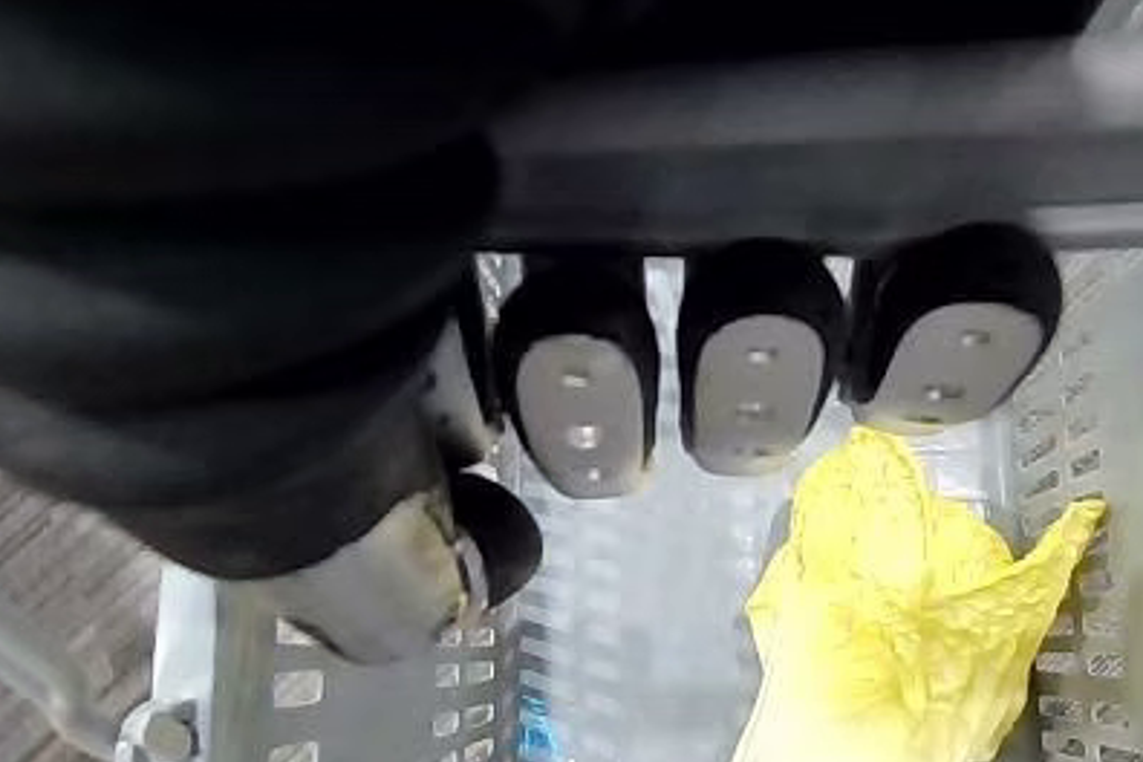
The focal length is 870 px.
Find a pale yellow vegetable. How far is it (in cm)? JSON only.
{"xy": [899, 624], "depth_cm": 29.6}
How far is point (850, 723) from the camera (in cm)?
29.7
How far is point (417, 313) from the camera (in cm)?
6.7
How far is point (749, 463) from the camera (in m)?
0.11
